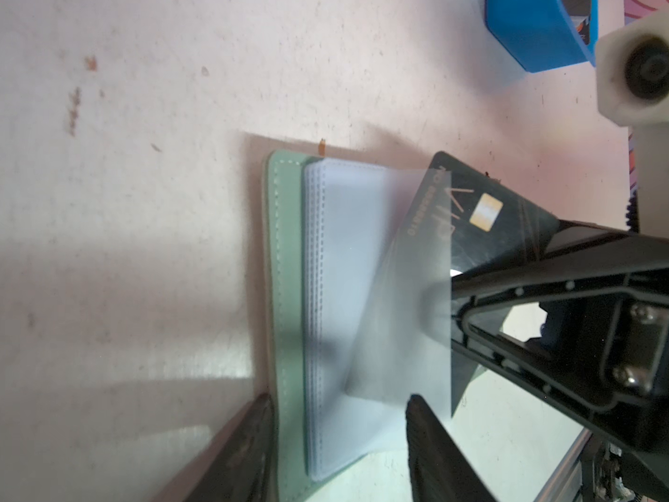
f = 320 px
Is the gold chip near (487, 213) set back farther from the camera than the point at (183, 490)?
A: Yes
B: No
A
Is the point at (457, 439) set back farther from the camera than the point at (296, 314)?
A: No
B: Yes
B
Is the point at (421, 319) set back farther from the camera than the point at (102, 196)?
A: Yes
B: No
A
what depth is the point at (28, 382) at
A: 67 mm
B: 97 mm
A
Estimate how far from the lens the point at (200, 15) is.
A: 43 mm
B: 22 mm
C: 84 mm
C
